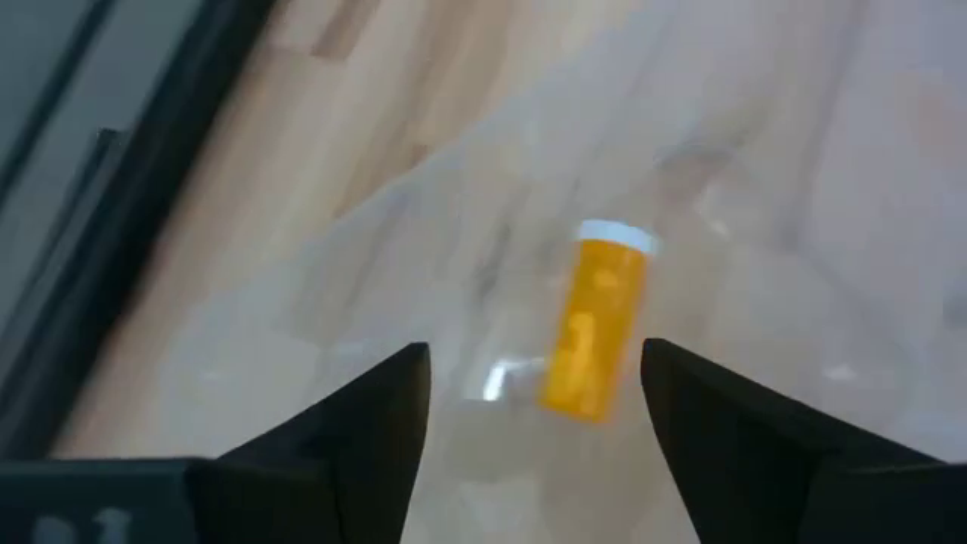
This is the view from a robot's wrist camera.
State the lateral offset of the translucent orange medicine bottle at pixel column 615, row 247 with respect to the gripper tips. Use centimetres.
3.0 centimetres to the right.
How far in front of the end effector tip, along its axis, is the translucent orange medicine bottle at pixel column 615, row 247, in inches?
2.1 inches from the fingertips.
